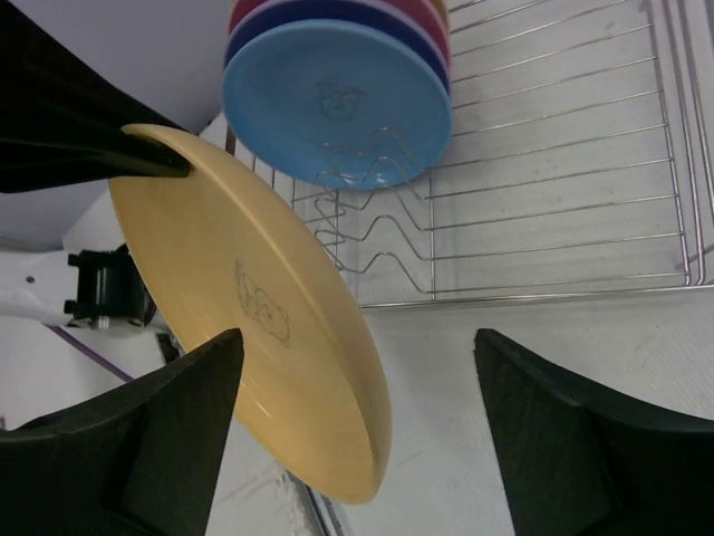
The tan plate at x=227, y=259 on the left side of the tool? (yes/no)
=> Yes
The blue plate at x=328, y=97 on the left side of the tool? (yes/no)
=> Yes
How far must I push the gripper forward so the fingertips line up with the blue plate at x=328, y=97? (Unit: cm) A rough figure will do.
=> 28
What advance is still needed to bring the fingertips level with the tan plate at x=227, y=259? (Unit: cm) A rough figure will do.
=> 8
